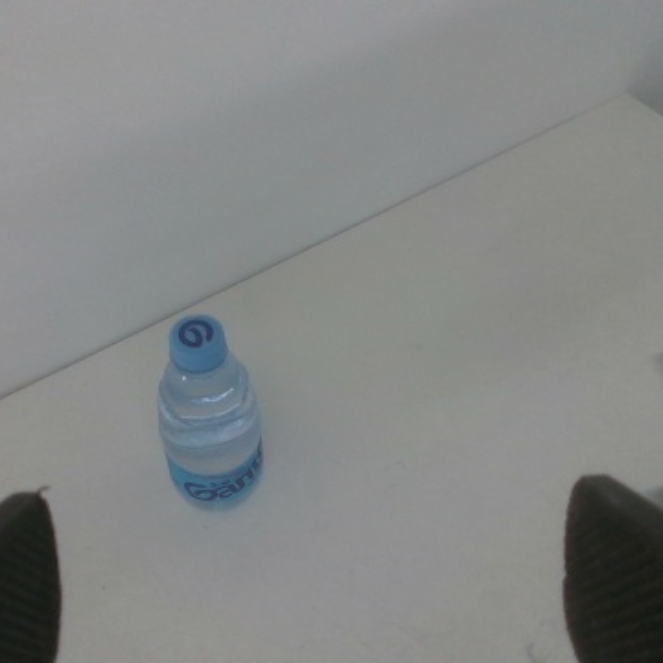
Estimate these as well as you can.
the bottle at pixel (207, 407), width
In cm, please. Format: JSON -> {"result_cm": 6.1}
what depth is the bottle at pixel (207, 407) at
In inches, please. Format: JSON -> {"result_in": 19.2}
